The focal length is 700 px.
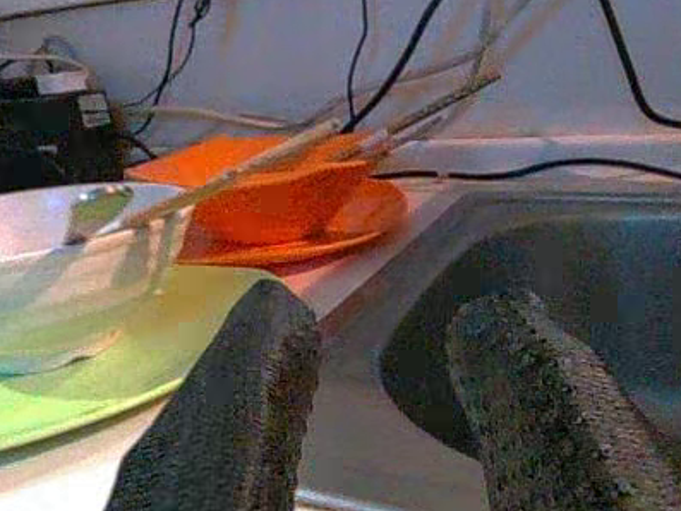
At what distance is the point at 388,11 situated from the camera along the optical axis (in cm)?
58.1

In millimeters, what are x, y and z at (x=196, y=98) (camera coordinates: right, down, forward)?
(-148, -162, 707)

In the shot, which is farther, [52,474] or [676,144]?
[676,144]

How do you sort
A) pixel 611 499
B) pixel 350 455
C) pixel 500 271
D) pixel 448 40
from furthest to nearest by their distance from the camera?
pixel 448 40
pixel 500 271
pixel 350 455
pixel 611 499

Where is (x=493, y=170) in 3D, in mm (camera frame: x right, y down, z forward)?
(132, -74, 595)

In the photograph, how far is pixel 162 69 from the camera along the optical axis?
71.7cm

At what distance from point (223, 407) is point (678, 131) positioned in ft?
1.787

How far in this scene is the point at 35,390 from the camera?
29.3 cm

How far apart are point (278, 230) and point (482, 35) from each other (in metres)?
0.246

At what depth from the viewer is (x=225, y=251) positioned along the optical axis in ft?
1.499

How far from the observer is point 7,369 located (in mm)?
297

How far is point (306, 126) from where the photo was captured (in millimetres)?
656

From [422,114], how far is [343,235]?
10.4cm

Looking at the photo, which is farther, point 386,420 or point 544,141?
point 544,141

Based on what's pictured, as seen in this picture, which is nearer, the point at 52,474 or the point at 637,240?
the point at 52,474

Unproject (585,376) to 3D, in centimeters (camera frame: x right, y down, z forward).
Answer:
(2.7, 1.3, 7.5)

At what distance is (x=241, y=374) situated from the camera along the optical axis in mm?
76

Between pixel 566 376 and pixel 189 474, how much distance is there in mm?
41

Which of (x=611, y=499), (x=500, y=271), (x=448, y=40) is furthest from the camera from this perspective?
(x=448, y=40)

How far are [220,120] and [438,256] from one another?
1.144 feet

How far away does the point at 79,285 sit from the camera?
0.885ft

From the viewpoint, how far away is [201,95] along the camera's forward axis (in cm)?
70.4

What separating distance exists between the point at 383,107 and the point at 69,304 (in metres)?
0.396
